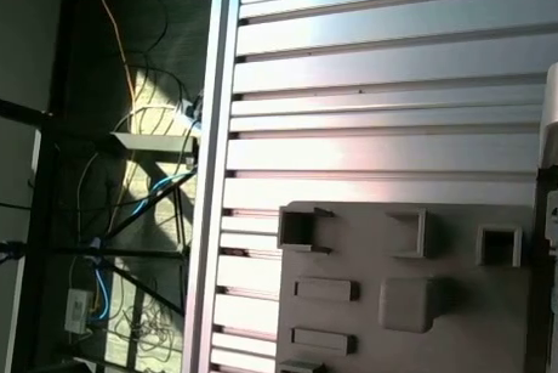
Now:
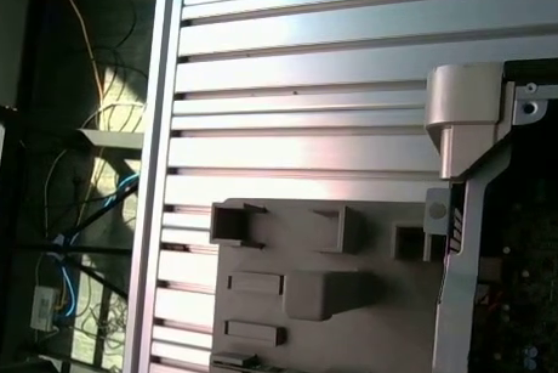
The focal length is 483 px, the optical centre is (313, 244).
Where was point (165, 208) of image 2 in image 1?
[224, 212]
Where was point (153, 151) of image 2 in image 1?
[210, 153]
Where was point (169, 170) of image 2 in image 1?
[227, 173]
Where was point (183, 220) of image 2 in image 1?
[242, 224]
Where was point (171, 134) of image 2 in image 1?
[229, 136]
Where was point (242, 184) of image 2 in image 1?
[304, 186]
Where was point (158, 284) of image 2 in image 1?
[217, 290]
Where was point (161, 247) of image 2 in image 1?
[220, 252]
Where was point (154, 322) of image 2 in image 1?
[213, 329]
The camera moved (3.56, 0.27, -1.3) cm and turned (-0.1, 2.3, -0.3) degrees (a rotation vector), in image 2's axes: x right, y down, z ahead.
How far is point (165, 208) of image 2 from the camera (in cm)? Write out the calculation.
Match in image 1: (224, 212)
Lens distortion: small
Corrected for the turn = (224, 212) rotated by (0.1, -2.3, 0.3) degrees = (204, 210)
Parallax in x = 204 - 165 = 39 px
Pixels from centre = 204 - 313 = -109 px
Depth = (focal length * move right - pixels from centre * move ahead) / parallax = (483 * 3.56 - (-109) * (-1.3)) / 39 = (1719.48 - 141.7) / 39 = 1577.78 / 39 = 40.5 cm
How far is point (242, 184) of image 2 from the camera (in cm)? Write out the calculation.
Match in image 1: (304, 186)
Lens distortion: small
Corrected for the turn = (304, 186) rotated by (0.1, -2.3, 0.3) degrees = (285, 185)
Parallax in x = 285 - 242 = 43 px
Pixels from centre = 285 - 313 = -28 px
Depth = (focal length * move right - pixels from centre * move ahead) / parallax = (483 * 3.56 - (-28) * (-1.3)) / 43 = (1719.48 - 36.4) / 43 = 1683.08 / 43 = 39.1 cm
